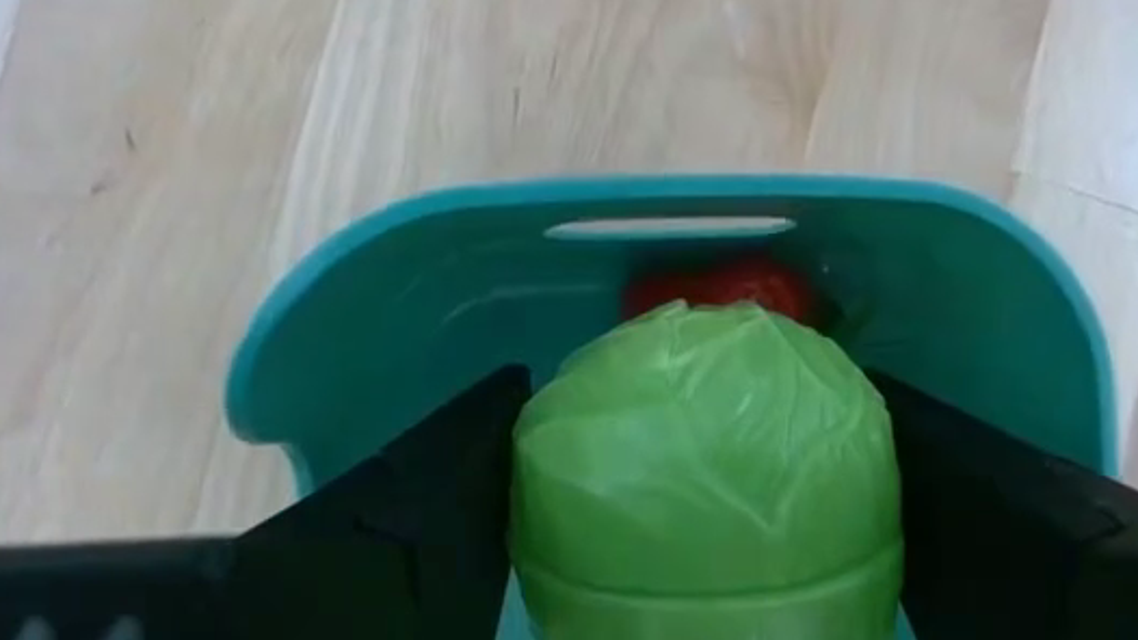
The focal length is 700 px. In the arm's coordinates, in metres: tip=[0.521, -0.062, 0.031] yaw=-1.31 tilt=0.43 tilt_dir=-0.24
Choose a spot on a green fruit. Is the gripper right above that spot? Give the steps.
Green fruit: pixel (704, 476)
Spot straight below the gripper: (700, 405)
Error right in the image: about -0.012 m
Error up in the image: about -0.001 m
Image right, in the arm's axes = (cos(yaw), sin(yaw)) = (cos(-1.31), sin(-1.31)) = (0.258, -0.966)
Image up, in the arm's axes = (-sin(yaw), cos(yaw)) = (0.966, 0.258)
Move = error right * image right + error up * image up = -0.012 * (0.258, -0.966) + (-0.001) * (0.966, 0.258) = (-0.004, 0.011) m
Goal = tip + move = (0.521, -0.062) + (-0.004, 0.011) = (0.517, -0.051) m
Distance to move = sqrt((-0.004)^2 + 0.011^2) = 0.012 m
Lined up (within 0.02 m)? 0.012 < 0.02, so yes
